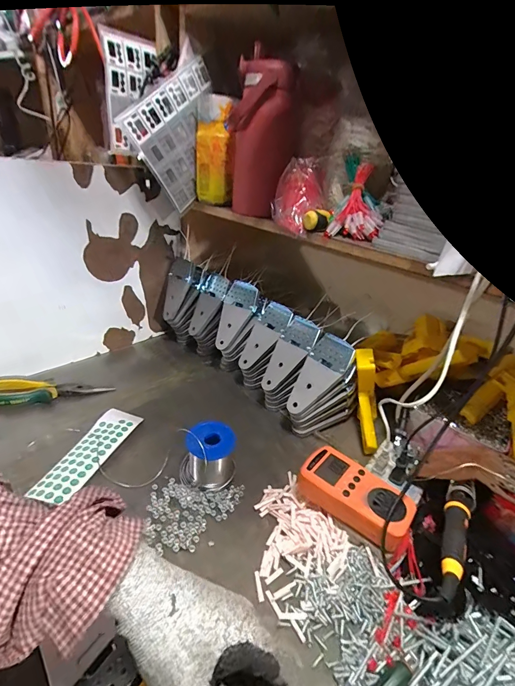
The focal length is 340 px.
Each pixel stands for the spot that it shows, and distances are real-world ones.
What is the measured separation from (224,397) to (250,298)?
19.8 centimetres

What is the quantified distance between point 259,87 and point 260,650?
0.619m

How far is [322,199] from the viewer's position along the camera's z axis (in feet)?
1.719

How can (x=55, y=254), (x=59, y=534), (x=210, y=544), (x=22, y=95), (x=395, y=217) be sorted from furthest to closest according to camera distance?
1. (x=22, y=95)
2. (x=55, y=254)
3. (x=395, y=217)
4. (x=210, y=544)
5. (x=59, y=534)

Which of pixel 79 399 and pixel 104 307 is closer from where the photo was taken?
pixel 79 399

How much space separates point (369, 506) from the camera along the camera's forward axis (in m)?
0.377

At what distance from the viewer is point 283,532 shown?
398 millimetres

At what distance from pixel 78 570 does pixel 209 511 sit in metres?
0.228

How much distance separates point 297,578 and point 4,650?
0.258 metres

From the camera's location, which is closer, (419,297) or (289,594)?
(289,594)

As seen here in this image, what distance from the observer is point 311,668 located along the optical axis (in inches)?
11.83

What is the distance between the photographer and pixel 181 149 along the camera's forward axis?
58.9 cm

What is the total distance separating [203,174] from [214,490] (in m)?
0.520

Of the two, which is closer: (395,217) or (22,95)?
(395,217)

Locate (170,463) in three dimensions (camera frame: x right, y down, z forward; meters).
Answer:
(-0.122, 0.169, 0.471)

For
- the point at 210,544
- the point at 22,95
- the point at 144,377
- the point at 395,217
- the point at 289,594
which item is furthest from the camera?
the point at 22,95

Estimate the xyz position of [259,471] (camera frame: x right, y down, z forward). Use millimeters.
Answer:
(2, 181, 472)

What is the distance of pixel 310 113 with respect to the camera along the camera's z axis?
53.8 centimetres

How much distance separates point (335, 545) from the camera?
38.0cm

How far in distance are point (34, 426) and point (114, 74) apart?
582mm

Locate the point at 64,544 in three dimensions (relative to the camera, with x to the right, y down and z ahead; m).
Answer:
(-0.123, 0.128, 0.213)

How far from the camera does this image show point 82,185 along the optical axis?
0.546m

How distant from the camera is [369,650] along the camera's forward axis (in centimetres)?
30.7
